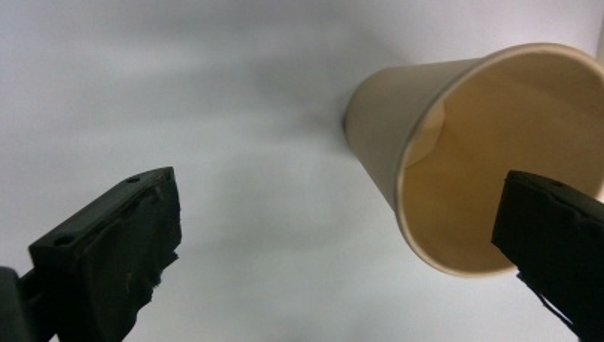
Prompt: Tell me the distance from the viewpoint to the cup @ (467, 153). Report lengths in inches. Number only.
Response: 5.9

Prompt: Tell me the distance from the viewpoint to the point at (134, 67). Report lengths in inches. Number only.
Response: 5.3

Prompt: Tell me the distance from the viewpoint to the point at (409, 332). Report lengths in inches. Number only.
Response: 8.9

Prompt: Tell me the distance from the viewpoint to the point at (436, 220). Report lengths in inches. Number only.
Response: 5.0

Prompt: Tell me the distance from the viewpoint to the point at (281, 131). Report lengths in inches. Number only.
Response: 6.2

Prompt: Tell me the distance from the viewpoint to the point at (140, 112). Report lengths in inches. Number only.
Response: 5.6

